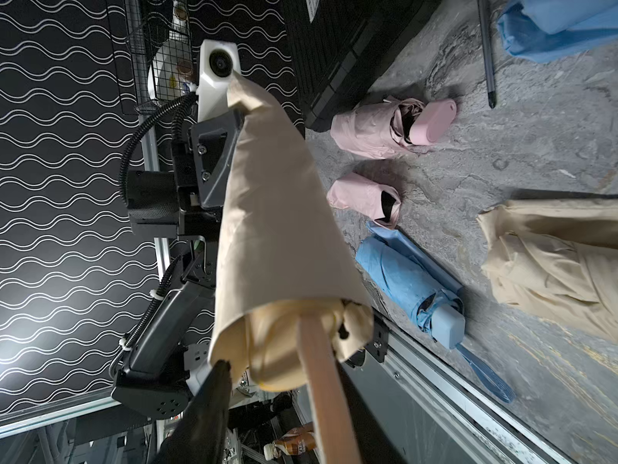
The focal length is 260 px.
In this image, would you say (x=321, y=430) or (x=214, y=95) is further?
(x=214, y=95)

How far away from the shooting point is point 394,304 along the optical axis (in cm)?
46.1

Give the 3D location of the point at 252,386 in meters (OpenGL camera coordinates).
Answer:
(-0.018, -0.044, -0.079)

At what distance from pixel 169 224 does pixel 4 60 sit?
0.552 meters

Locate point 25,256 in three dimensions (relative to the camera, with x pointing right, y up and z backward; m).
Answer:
(-0.634, -0.052, -0.505)

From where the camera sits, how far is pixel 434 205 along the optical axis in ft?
1.221

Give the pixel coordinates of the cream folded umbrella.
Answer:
[272,361]

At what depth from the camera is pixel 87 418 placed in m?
0.658

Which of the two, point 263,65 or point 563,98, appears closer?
point 563,98

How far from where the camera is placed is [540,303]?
0.790 ft

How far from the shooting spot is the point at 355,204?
0.454 m

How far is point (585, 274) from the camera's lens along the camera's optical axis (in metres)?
0.214

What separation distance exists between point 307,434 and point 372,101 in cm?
47.5

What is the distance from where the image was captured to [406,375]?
447 mm

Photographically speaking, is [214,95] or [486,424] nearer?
[214,95]

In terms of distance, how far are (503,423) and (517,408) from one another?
0.102 ft

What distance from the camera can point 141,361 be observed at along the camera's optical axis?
33.8cm

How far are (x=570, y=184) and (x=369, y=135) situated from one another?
20.9 centimetres
